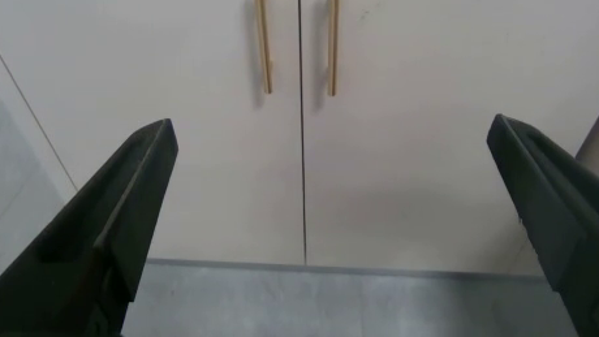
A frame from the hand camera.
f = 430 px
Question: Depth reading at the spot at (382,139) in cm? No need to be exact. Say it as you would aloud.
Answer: Sixty centimetres

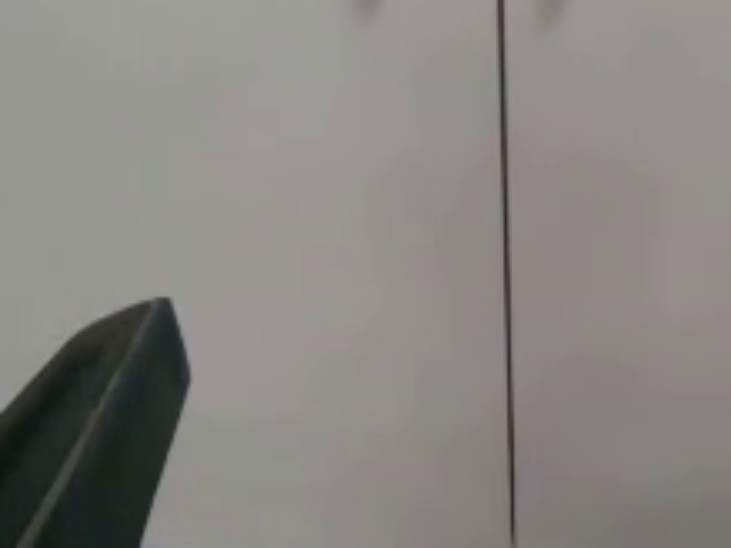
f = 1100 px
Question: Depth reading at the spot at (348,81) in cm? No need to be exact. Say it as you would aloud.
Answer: Fifty-one centimetres

